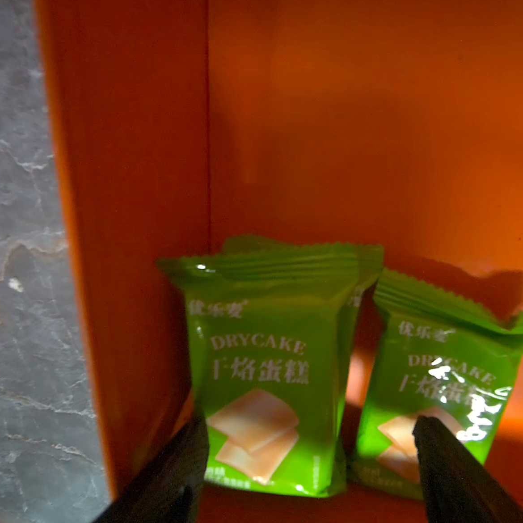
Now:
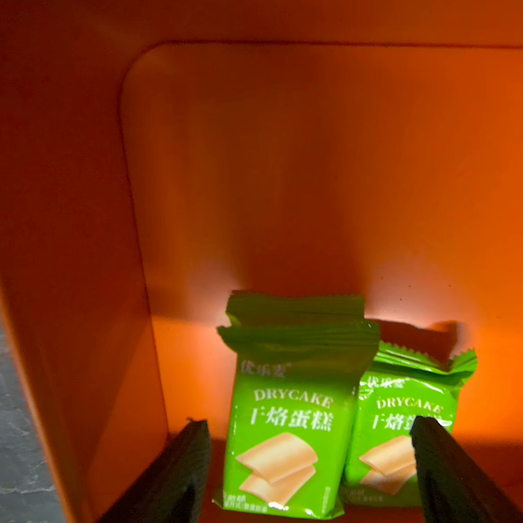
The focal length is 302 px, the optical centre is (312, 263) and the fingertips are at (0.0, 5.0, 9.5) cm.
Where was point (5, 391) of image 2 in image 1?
[52, 296]
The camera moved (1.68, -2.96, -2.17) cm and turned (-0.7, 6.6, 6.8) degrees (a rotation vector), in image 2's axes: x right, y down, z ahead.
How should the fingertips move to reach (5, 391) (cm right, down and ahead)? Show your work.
In image 1: (52, 296)
Lens distortion: small, but non-square pixels can throw off triangulation
Depth ≈ 14.1 cm
Right of the camera ≈ -14.4 cm
Down from the camera ≈ 5.6 cm
From the fingertips = (right, down, depth) - fingertips = (-14.4, 5.6, 14.1) - (0.0, 5.0, 9.5) = (-14.4, 0.6, 4.6) cm
Between the fingers? no
